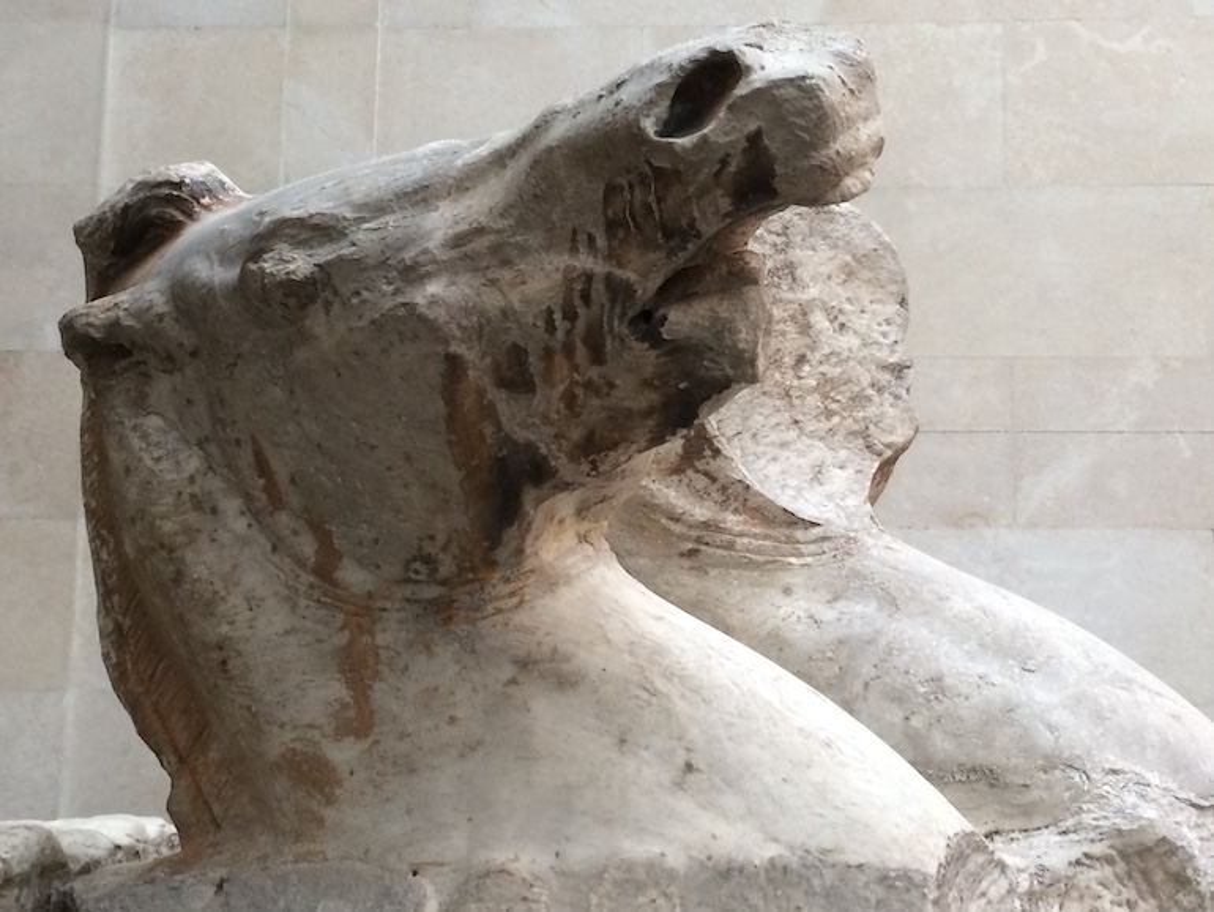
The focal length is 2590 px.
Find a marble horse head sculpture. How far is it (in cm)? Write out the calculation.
Position in the image: (465, 519)
Opposite edges: (434, 147), (510, 904)
Size in pixels = √((510 - 434)² + (904 - 147)²) = 761 px
Real size ≈ 65.0 cm
Distance from the camera = focal length · real size / size in pixels = 2590 · 65.0 / 761 = 221.2 cm
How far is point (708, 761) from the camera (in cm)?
220.1
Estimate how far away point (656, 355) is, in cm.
208.6
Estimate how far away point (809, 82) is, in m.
1.966
